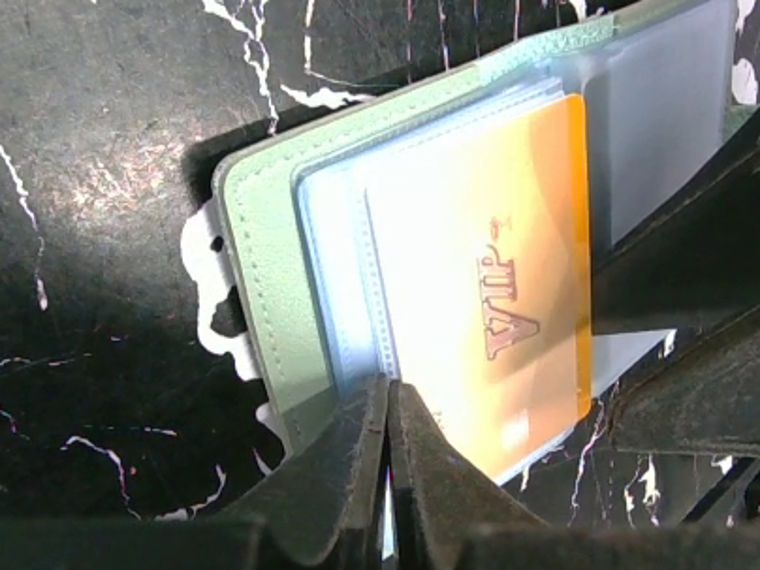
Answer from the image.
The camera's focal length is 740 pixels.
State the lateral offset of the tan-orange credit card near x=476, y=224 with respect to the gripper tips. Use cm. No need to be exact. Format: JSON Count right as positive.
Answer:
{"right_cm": 2}
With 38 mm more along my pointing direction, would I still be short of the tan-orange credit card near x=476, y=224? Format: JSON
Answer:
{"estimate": false}
